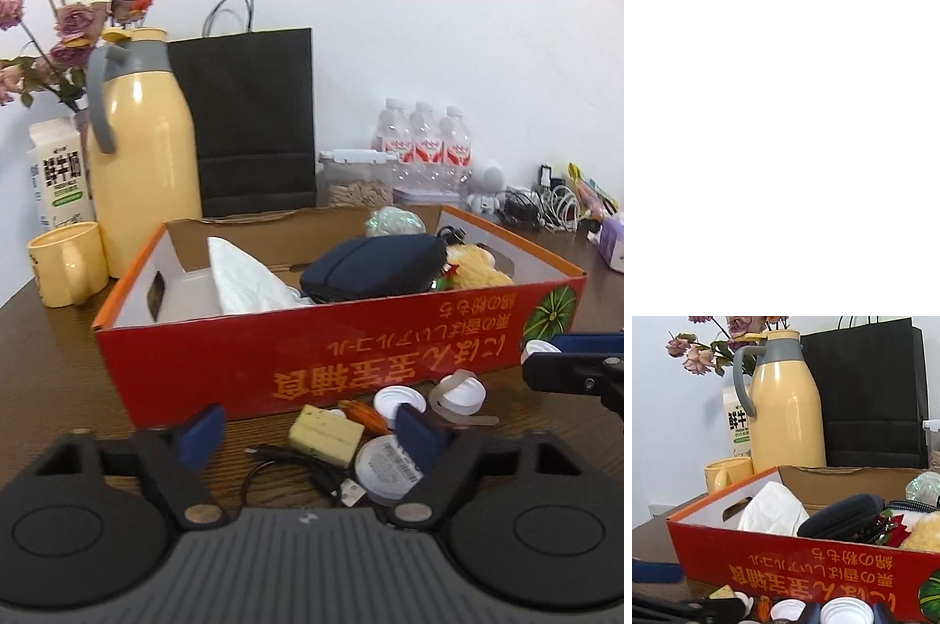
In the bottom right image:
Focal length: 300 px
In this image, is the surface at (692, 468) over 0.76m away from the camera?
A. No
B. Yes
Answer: B
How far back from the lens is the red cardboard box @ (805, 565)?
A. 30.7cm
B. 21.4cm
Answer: B
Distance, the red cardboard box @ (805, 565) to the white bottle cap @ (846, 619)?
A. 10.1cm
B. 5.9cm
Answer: A
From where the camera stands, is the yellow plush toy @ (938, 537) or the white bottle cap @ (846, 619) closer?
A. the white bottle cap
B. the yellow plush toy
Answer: A
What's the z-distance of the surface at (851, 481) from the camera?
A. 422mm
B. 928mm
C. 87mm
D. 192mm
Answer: A
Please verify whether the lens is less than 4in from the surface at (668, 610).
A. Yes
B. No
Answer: B
